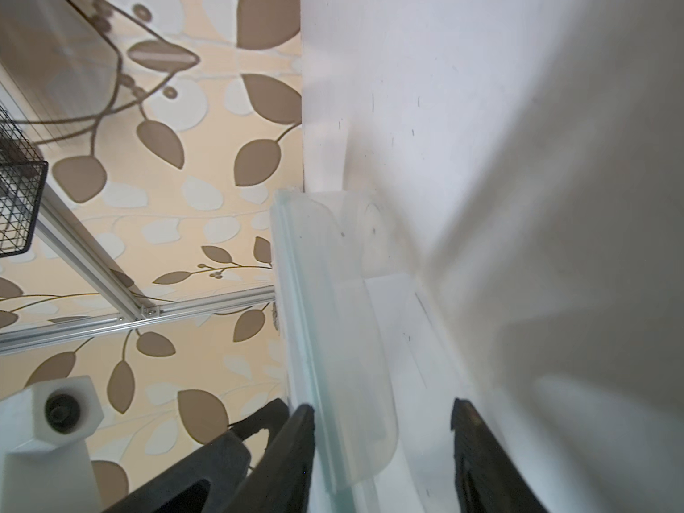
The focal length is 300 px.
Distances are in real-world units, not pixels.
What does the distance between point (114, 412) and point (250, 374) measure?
0.294m

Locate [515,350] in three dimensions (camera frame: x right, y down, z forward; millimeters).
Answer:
(57, 29, 92)

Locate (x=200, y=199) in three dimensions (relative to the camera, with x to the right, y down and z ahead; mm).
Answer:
(-265, -102, 609)

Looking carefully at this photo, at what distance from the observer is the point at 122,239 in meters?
0.649

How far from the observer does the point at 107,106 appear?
452 mm

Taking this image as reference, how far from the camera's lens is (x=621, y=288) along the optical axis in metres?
0.059

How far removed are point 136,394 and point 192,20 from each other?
2.503 ft

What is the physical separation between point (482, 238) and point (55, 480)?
9.56 inches

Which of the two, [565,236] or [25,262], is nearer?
[565,236]

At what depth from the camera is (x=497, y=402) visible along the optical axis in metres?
0.104

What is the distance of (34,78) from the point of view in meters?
0.414

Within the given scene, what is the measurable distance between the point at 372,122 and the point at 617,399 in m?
0.164

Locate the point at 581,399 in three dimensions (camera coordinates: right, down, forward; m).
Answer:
(0.063, 0.035, 0.072)

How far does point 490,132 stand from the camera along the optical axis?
8.8 centimetres

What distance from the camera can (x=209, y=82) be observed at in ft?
1.468

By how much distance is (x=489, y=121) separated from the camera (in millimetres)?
87

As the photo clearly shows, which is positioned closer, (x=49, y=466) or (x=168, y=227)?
(x=49, y=466)

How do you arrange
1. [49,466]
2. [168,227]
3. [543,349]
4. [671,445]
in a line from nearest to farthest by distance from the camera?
[671,445] → [543,349] → [49,466] → [168,227]

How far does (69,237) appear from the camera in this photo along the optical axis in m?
0.594

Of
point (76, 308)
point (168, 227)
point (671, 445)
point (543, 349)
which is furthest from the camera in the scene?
point (76, 308)

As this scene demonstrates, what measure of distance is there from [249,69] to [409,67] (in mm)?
389

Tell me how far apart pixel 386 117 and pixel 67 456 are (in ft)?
0.807

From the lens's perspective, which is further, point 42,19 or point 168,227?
point 168,227
